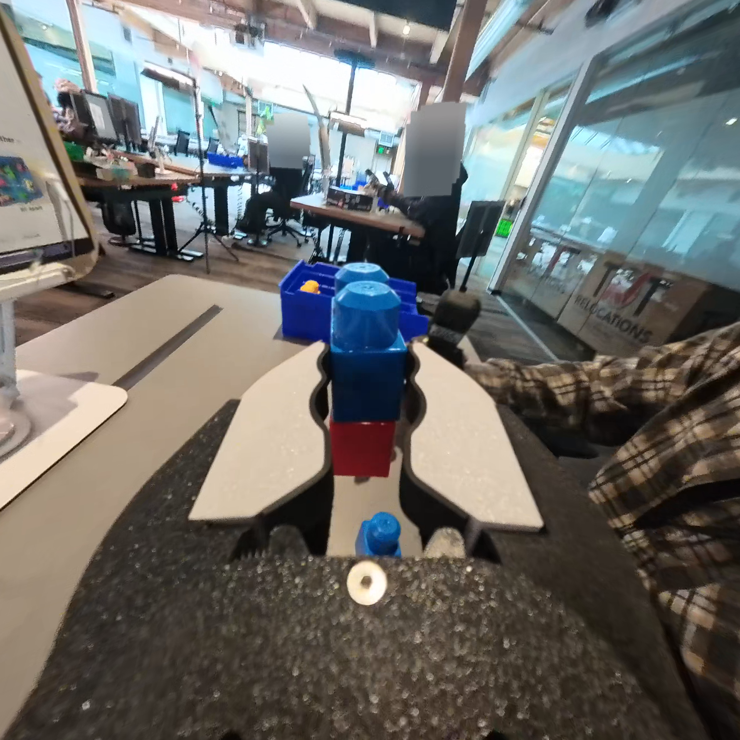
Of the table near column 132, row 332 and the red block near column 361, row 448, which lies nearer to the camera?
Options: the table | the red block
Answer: the red block
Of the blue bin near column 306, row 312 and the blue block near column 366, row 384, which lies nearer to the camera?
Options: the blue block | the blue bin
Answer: the blue block
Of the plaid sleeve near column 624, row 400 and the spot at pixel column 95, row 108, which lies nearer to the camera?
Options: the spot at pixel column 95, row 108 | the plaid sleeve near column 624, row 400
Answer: the plaid sleeve near column 624, row 400
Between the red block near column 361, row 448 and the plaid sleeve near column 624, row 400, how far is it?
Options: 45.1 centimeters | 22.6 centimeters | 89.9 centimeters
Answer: 45.1 centimeters
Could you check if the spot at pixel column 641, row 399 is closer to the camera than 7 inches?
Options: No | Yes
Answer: No
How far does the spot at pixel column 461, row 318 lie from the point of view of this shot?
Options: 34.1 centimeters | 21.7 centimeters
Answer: 34.1 centimeters
